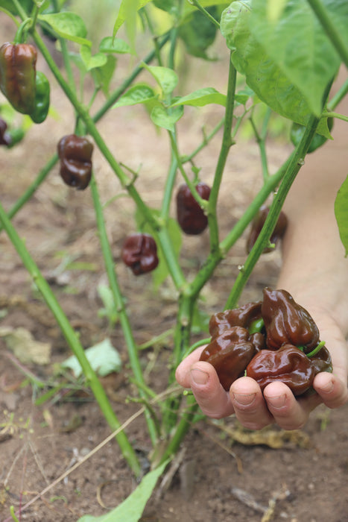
To grasp the plant stem at (119, 305), the gripper must open about 7 mm.
The estimated width of the green leaf at (97, 359) is 33 mm.
The real-world distance between the green leaf at (97, 359) and the large green leaf at (68, 26) is approximately 362 mm.
The plant stem at (119, 305) is at a depth of 724 mm.
Physically, the chocolate habanero pepper at (282, 368) is about 46 mm in length.
